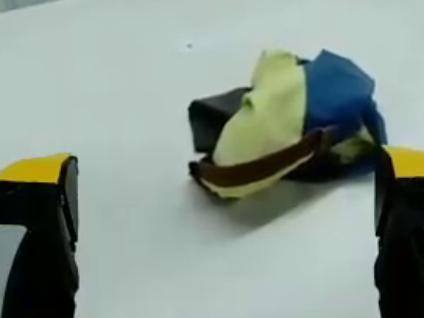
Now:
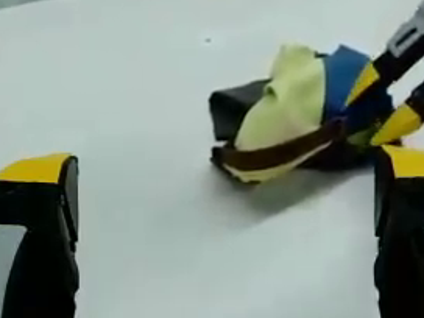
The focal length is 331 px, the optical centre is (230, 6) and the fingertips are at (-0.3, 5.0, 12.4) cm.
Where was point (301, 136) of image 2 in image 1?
[281, 149]
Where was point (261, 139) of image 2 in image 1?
[239, 153]
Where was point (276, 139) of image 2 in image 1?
[255, 153]
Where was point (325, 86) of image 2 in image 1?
[306, 94]
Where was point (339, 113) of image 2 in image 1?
[320, 122]
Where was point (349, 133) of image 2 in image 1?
[333, 142]
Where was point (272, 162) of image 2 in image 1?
[251, 177]
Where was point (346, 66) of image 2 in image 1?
[329, 72]
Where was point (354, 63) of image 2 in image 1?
[337, 68]
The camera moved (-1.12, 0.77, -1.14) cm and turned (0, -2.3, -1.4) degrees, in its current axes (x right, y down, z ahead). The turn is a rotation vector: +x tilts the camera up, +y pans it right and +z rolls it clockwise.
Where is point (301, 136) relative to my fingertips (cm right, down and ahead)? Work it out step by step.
In image 1: (281, 149)
Lens distortion: too large to triangulate
Depth ≈ 25.4 cm
Right of the camera ≈ 5.9 cm
Down from the camera ≈ 10.7 cm
Offset = (right, down, depth) - fingertips = (5.9, 10.7, 25.4) - (-0.3, 5.0, 12.4) = (6.2, 5.7, 13.0) cm
Between the fingers? no
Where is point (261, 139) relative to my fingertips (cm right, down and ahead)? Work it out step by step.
In image 1: (239, 153)
Lens distortion: too large to triangulate
Depth ≈ 26.8 cm
Right of the camera ≈ 2.7 cm
Down from the camera ≈ 11.4 cm
Offset = (right, down, depth) - fingertips = (2.7, 11.4, 26.8) - (-0.3, 5.0, 12.4) = (3.0, 6.4, 14.4) cm
Between the fingers? no
